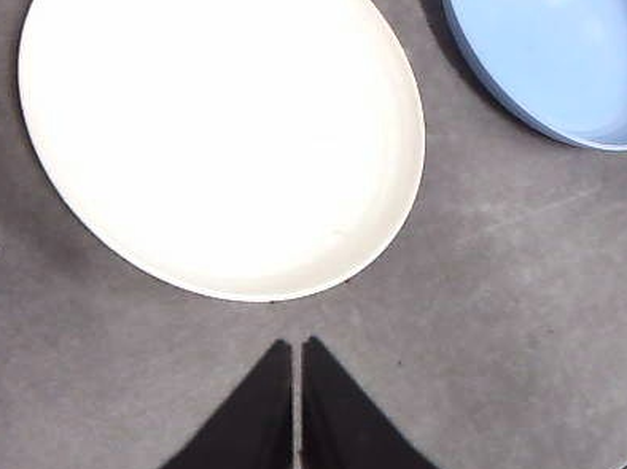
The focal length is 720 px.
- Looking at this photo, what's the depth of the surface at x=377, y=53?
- Around 15.5 inches
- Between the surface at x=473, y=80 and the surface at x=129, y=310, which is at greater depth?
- The surface at x=473, y=80
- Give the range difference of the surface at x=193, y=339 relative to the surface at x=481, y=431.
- Around -2.0 inches
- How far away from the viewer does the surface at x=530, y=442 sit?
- Around 15.2 inches
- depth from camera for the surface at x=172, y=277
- Around 11.8 inches
